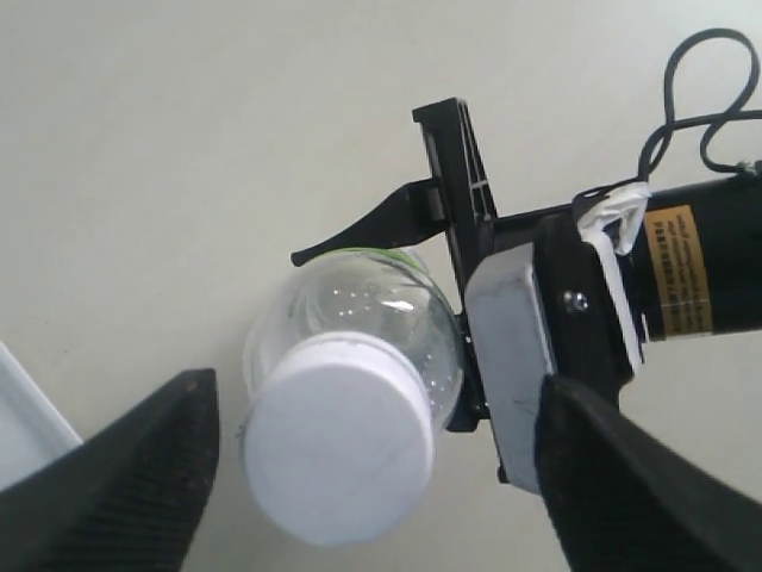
Q: In gripper-forward terms, how far away is the tray near column 25, row 418 from the tips?
Options: 4.8 inches | 3.4 inches | 2.5 inches | 6.8 inches
A: 6.8 inches
Q: The gripper needs to line up with the tray near column 25, row 418; what side-to-side move does that take?
Options: left 7.7 inches | right 7.7 inches
A: left 7.7 inches
Q: what's the side-to-side gap from the fingers to the cap near column 337, row 435
A: left 0.4 inches
Q: What's the range from the camera to the cap near column 337, row 435?
Options: 4.9 inches | 7.5 inches
A: 4.9 inches
